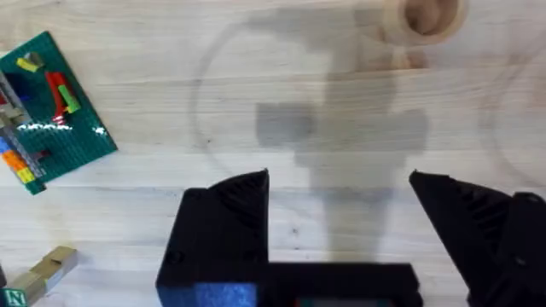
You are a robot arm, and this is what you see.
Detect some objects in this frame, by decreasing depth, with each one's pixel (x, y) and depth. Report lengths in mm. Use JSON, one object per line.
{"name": "wooden block", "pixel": [61, 260], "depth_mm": 455}
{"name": "yellow lego brick", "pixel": [25, 175], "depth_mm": 418}
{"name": "green lego baseplate", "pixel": [84, 139], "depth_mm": 410}
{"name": "wooden block", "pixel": [32, 284], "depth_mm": 408}
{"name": "orange lego brick", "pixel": [19, 164], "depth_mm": 403}
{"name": "green lego brick", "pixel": [73, 106], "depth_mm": 386}
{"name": "red lego piece", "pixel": [52, 78], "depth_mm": 375}
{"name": "yellow lego brick", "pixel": [23, 63], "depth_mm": 373}

